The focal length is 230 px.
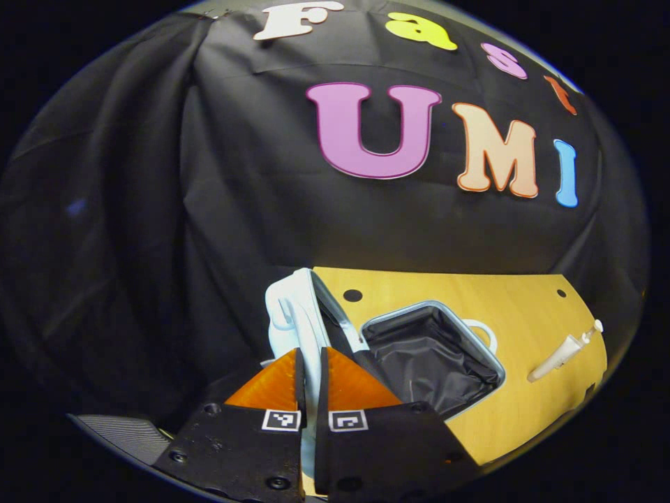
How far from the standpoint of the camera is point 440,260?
668 mm

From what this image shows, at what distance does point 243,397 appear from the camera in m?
0.072

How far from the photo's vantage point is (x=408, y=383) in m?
0.348

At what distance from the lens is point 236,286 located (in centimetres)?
76.5

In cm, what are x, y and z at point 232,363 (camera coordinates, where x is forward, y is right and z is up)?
(79.3, -44.0, -56.3)

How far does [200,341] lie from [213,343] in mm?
67

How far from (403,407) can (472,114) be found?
0.686 metres

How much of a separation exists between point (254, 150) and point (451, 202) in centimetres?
57.6

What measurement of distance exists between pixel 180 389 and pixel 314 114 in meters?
1.111

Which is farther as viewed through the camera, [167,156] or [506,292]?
[506,292]

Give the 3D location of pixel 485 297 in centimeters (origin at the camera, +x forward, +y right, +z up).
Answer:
(57.2, 47.5, -16.0)

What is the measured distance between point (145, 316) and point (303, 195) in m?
0.616

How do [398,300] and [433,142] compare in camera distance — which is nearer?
[433,142]

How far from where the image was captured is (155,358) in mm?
449

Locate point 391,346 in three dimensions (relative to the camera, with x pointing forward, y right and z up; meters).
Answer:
(0.426, 0.123, -0.226)

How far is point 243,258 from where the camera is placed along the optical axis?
2.363 feet

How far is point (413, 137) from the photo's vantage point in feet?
1.523

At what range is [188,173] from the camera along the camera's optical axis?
1.766 ft

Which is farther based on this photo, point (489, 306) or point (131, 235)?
point (489, 306)

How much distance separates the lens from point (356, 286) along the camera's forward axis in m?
0.656

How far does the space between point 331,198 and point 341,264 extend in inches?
9.85
